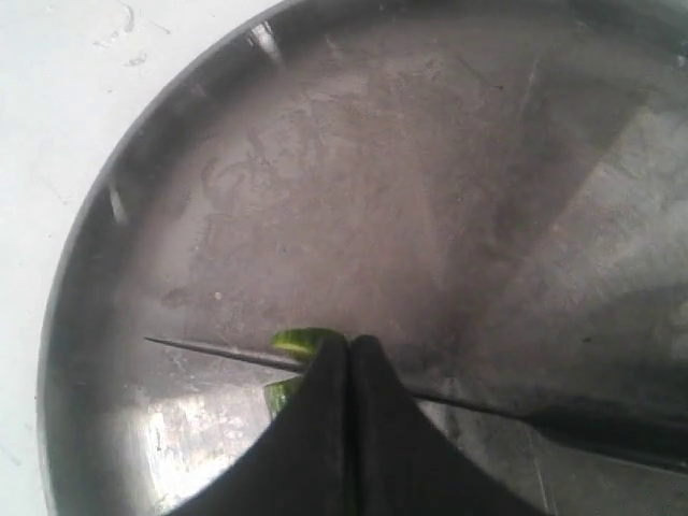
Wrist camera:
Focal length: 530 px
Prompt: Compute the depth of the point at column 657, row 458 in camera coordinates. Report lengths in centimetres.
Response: About 15.3 centimetres from the camera.

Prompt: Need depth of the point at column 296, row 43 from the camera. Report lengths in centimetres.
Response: 18.4 centimetres or so.

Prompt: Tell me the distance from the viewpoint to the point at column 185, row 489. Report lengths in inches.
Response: Close to 6.7 inches.

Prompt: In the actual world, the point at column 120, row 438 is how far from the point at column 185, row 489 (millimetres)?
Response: It's about 27 millimetres.

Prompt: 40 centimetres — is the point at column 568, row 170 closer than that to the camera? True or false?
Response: True

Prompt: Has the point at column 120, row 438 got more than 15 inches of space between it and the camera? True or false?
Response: False

